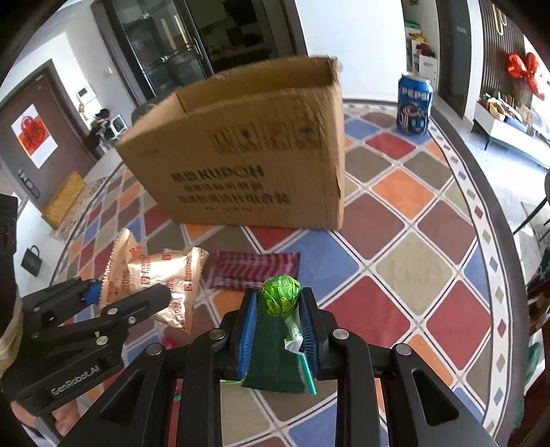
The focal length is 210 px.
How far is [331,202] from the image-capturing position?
6.98 inches

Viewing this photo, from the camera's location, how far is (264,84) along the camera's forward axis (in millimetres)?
214

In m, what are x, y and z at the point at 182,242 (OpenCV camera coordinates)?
(-0.128, 0.008, 0.263)

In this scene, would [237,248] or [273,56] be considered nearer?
[237,248]

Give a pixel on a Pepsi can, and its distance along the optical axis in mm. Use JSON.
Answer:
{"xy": [414, 104], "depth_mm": 238}

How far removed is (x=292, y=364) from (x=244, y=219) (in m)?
0.157

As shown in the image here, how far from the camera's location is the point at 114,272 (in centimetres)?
11.3

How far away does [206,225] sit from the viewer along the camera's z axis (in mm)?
268

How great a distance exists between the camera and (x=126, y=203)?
374mm

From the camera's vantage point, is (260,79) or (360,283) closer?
(360,283)

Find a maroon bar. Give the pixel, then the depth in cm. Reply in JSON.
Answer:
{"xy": [252, 270], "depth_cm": 20.5}

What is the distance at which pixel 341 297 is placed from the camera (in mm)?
179

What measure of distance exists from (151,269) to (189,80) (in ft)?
5.875

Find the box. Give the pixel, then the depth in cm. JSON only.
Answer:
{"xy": [248, 175], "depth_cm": 17.1}

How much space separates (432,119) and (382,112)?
0.400 feet

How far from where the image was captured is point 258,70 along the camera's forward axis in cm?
19.9

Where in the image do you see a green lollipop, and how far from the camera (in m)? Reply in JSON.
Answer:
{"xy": [279, 295], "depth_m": 0.109}

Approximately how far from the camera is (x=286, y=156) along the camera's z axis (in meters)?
0.145

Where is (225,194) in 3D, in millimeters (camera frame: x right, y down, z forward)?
(-51, -42, 199)

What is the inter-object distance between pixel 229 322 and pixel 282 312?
32mm

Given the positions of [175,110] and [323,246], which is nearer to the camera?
[323,246]
